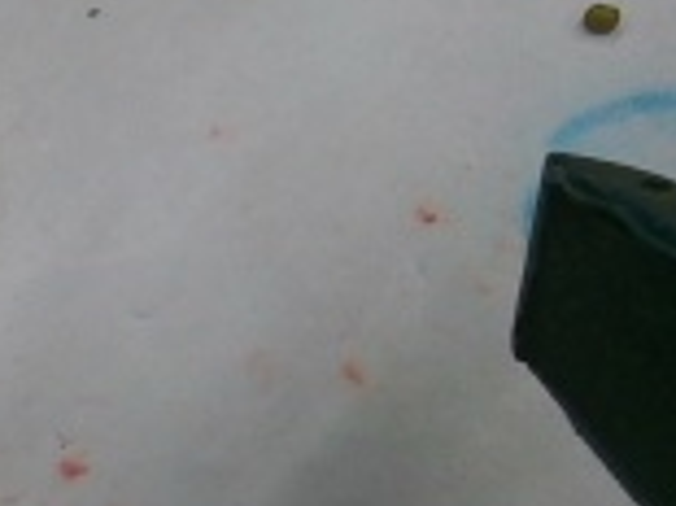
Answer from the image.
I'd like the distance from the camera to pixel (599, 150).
16 cm
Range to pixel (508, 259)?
15 cm
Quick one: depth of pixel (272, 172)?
17 cm
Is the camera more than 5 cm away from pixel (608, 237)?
Yes
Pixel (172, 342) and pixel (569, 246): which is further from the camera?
Pixel (172, 342)
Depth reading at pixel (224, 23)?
19 cm
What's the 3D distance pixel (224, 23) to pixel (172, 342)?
7 cm
